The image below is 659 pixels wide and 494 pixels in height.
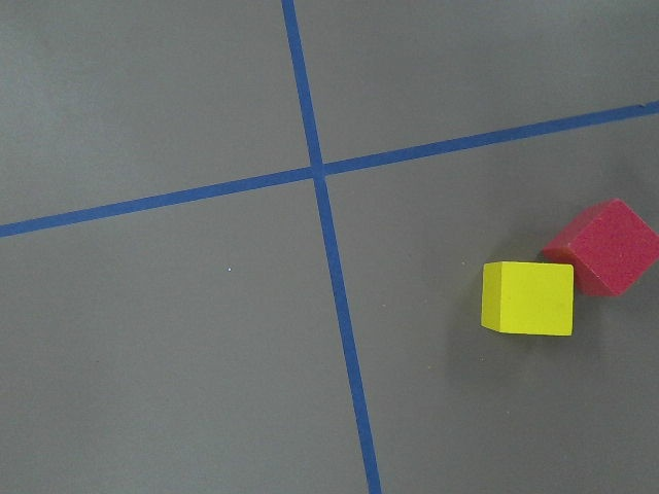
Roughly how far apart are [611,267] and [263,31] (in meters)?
0.326

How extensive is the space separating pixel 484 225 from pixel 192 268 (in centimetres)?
24.1

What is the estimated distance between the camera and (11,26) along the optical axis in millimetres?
416

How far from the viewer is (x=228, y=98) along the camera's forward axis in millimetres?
402

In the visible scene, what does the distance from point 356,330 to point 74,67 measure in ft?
1.082

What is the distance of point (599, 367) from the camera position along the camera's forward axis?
37.3cm

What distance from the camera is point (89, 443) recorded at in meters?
0.392

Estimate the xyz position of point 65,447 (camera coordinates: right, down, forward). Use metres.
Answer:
(-0.218, 0.164, 0.393)

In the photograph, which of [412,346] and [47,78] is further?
[47,78]

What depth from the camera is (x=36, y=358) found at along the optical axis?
0.399 m

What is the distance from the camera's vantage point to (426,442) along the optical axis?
0.377 m

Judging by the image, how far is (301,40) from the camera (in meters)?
0.401

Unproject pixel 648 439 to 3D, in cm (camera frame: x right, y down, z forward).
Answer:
(24.7, 14.8, 36.8)

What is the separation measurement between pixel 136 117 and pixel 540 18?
0.346 metres

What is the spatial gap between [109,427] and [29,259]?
0.157 meters

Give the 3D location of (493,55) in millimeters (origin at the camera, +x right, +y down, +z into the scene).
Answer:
(135, -159, 392)

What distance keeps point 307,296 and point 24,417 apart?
0.258 metres

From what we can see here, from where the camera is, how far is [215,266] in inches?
15.52

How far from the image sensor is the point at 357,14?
0.400 m

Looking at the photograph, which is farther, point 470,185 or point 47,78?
point 47,78
